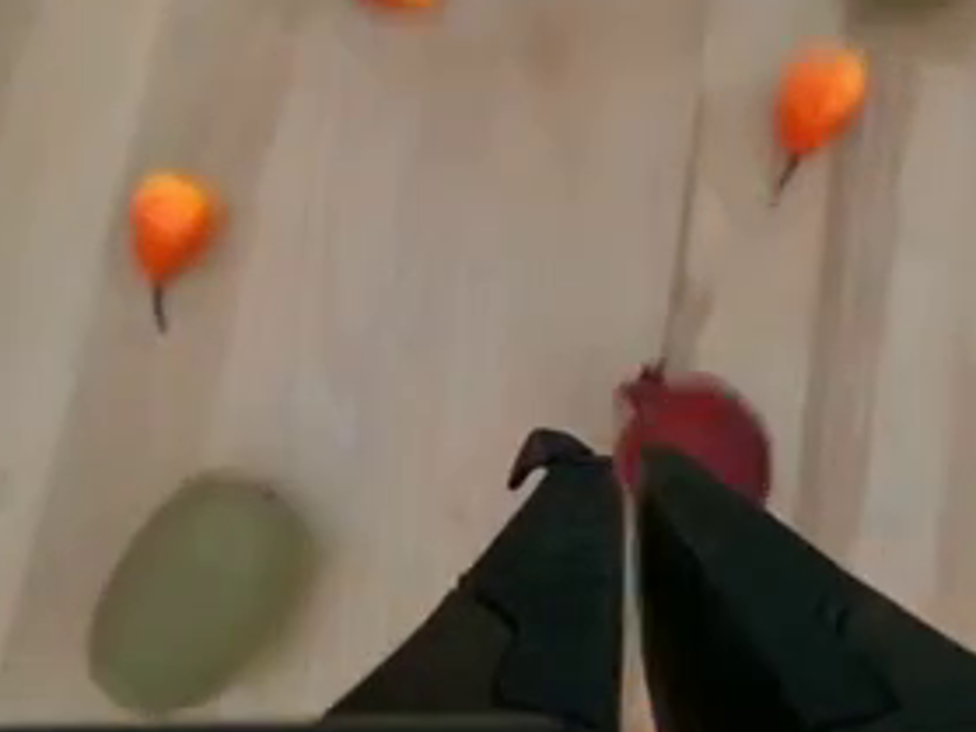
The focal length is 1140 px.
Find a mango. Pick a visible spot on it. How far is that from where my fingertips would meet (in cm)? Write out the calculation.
Where the fingertips would meet: pixel (613, 482), depth: about 11.0 cm
Mango: pixel (208, 583), depth: about 31.3 cm
Forward = object depth - fingertip depth = 31.3 - 11.0 = 20.3 cm
Right of the fingertips: about -9.3 cm
Down from the fingertips: about 6.3 cm
Straight-line distance = sqrt(forward^2 + right^2 + down^2) = sqrt(20.3^2 + (-9.3)^2 + 6.3^2) = 23.2 cm
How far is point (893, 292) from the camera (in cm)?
37.6
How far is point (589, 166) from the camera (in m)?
0.385
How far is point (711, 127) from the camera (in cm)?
38.8
